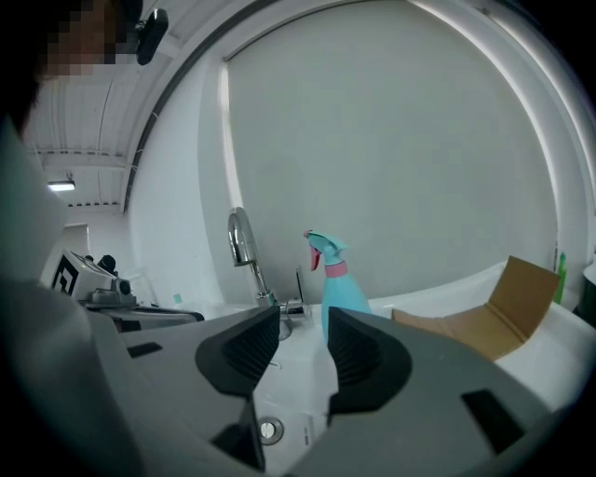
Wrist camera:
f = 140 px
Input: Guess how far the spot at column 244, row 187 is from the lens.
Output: 590 millimetres, roughly.
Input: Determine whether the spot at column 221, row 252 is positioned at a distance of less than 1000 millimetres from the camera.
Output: yes
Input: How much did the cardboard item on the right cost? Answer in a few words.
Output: Can't tell from a photo.
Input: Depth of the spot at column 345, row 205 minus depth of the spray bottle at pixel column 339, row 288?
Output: Around 255 millimetres, I think.
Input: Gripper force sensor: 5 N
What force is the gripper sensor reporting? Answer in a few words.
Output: 5 N
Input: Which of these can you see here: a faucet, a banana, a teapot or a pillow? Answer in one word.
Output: Faucet
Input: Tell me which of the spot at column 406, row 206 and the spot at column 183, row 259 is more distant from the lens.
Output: The farther one is the spot at column 183, row 259.
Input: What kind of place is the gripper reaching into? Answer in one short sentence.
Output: It is reaching over a white sink in front of a window with a pale blind.
